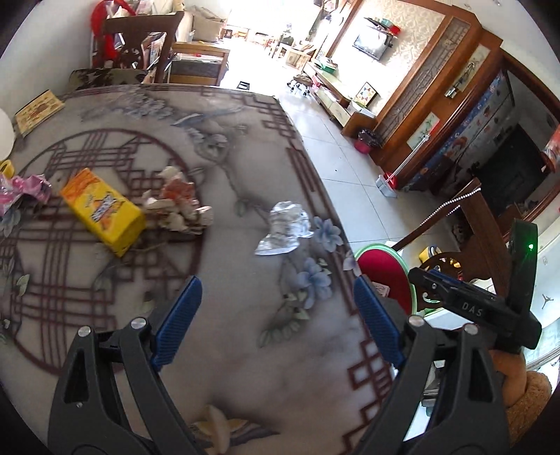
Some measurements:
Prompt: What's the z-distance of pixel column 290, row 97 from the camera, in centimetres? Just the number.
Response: 260.0

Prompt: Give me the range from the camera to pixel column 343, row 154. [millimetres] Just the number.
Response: 2121

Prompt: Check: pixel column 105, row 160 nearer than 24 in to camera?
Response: Yes.

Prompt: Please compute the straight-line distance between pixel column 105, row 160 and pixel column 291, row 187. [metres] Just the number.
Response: 0.339

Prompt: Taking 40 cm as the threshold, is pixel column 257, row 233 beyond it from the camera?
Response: No.

